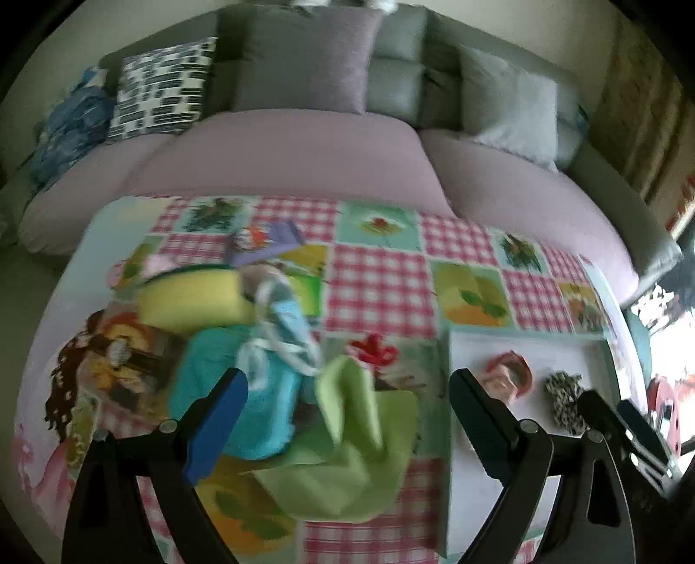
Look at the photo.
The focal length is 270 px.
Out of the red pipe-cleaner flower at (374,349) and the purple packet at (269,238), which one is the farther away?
the purple packet

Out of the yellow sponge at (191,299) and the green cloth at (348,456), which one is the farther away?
the green cloth

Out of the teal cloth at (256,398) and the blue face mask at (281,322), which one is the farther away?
the blue face mask

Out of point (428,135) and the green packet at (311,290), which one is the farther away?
point (428,135)

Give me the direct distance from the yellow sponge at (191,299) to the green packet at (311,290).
My estimate is 14.2cm.

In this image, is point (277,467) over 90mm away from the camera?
Yep.

